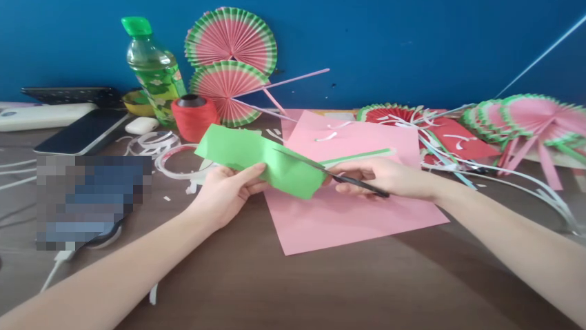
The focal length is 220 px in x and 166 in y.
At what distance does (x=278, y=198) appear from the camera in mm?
297

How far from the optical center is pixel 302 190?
26.2 centimetres

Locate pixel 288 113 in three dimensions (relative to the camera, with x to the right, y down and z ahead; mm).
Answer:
(-9, -136, 430)

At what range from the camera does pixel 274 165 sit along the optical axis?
26.1 centimetres

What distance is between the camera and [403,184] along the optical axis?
241 millimetres

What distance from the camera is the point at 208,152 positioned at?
256mm

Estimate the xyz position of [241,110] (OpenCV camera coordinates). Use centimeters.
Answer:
(-9.3, -13.1, 38.7)

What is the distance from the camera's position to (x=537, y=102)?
0.428 metres

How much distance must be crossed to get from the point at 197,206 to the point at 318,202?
15.1 centimetres

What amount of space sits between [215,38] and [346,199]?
0.371 m

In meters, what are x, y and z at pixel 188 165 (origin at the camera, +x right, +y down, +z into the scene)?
(-0.159, 0.001, 0.323)

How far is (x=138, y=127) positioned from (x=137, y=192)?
17.2 cm

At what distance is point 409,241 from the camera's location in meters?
0.272

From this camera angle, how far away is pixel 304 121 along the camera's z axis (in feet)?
1.326

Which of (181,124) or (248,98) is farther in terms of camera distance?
(248,98)

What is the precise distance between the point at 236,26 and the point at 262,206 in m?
0.345

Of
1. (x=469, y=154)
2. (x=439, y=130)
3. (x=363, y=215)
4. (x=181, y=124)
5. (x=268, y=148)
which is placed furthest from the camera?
(x=439, y=130)

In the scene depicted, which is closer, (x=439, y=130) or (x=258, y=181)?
(x=258, y=181)

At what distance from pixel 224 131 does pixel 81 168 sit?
205 mm

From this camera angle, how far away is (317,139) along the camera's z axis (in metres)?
0.380

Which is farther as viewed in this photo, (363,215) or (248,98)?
(248,98)

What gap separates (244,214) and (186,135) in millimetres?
198

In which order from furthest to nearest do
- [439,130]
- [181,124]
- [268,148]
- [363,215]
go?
[439,130], [181,124], [363,215], [268,148]
